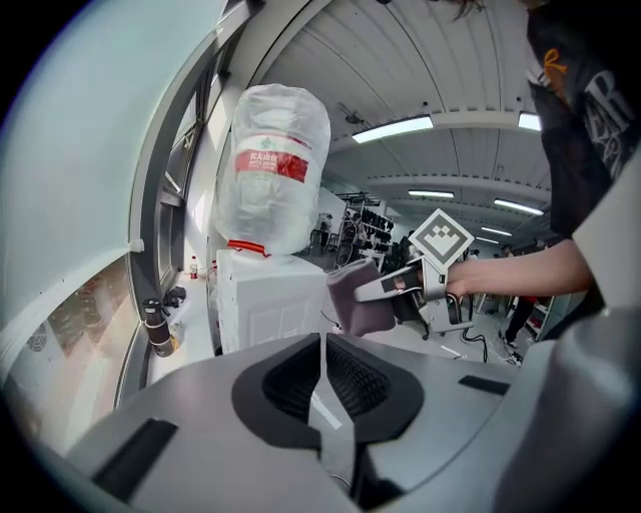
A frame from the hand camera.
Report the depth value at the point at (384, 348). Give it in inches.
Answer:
3.2 in
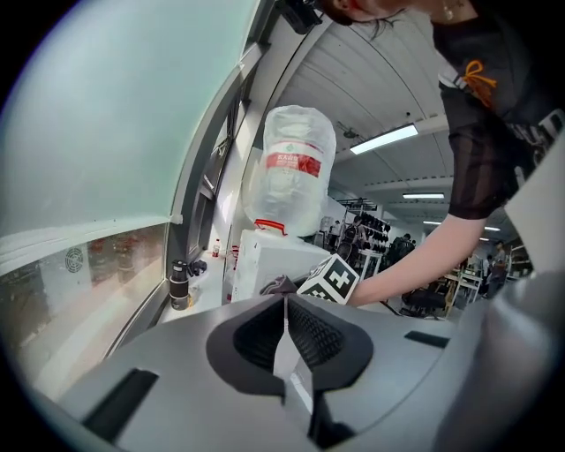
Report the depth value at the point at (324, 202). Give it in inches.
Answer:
17.7 in
